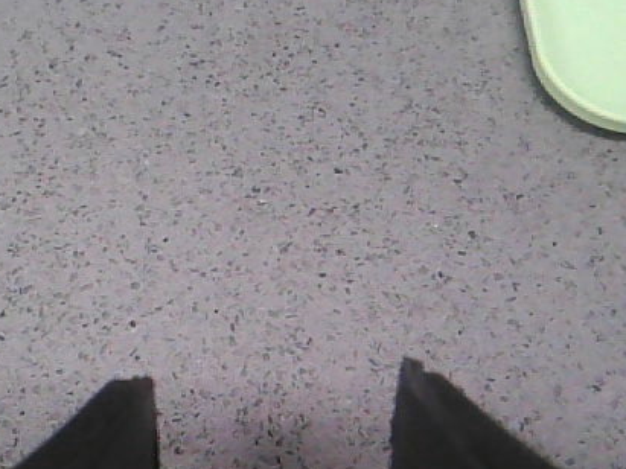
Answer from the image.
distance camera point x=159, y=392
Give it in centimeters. 22.6 cm
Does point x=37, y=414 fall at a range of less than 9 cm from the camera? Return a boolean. false
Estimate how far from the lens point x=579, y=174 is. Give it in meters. 0.287 m
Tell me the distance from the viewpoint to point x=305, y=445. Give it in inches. 8.9 in
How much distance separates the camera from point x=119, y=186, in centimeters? 26.0 cm
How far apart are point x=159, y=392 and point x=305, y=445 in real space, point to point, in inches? 1.9 in
